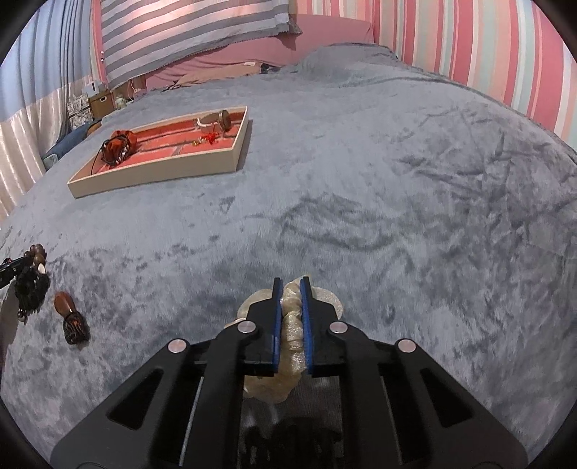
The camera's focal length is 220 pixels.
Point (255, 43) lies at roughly 129.2 centimetres from the camera.
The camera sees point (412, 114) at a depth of 31.5 centimetres.
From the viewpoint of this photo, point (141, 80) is 132.0 centimetres away.
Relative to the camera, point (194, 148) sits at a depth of 34.5 centimetres.
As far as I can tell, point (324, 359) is 6.3 centimetres from the camera.
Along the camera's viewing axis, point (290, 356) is 9.2 centimetres out.
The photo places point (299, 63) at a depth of 128.2 centimetres.
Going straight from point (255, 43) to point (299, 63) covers 43.4 centimetres.
